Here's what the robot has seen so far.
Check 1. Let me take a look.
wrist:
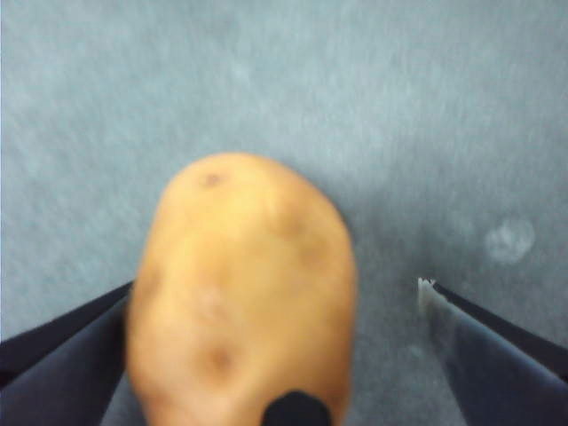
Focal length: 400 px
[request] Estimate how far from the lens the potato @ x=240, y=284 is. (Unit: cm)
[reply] Approximately 8.9 centimetres
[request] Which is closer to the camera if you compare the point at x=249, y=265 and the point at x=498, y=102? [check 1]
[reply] The point at x=249, y=265
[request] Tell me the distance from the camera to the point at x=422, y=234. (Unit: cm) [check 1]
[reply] Approximately 16.1 centimetres
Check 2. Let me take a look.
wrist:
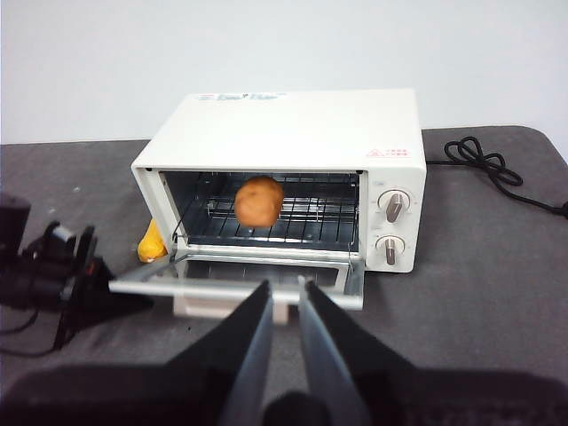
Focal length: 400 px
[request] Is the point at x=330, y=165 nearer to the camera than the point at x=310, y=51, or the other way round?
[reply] The point at x=330, y=165
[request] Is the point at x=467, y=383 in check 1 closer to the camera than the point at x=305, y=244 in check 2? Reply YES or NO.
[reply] YES
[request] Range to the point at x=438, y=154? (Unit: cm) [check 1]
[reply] Approximately 17.6 centimetres
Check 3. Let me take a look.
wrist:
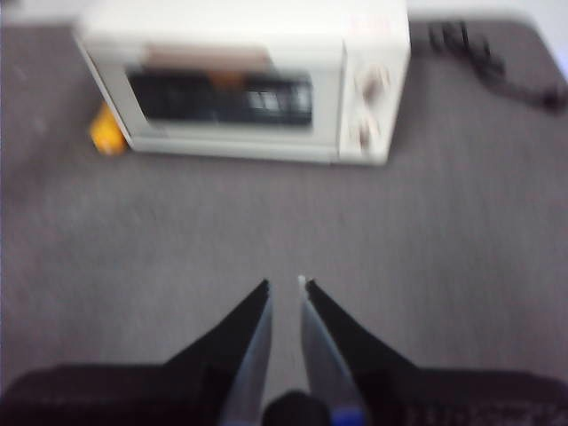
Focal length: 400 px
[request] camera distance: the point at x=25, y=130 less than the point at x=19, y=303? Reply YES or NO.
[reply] NO
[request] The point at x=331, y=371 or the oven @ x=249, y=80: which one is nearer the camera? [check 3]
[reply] The point at x=331, y=371
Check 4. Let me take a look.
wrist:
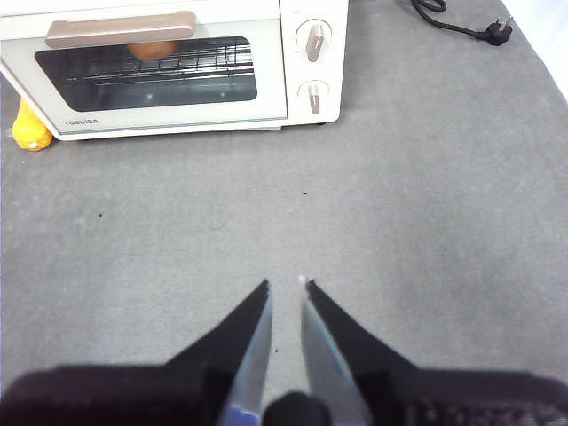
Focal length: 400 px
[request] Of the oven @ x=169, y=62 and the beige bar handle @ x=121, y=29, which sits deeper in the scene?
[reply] The oven
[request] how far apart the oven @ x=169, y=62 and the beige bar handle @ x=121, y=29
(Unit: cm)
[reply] Approximately 7.0 centimetres
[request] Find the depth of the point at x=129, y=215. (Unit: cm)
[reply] Approximately 48.4 centimetres
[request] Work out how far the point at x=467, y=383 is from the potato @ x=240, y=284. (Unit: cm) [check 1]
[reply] Approximately 6.8 centimetres
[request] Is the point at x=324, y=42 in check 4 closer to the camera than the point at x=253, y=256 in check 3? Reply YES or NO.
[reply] YES
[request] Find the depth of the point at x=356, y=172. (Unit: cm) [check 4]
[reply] Approximately 50.9 centimetres
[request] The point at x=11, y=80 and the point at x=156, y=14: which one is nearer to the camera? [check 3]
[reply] The point at x=156, y=14
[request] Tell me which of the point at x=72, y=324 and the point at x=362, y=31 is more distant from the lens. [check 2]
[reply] The point at x=362, y=31
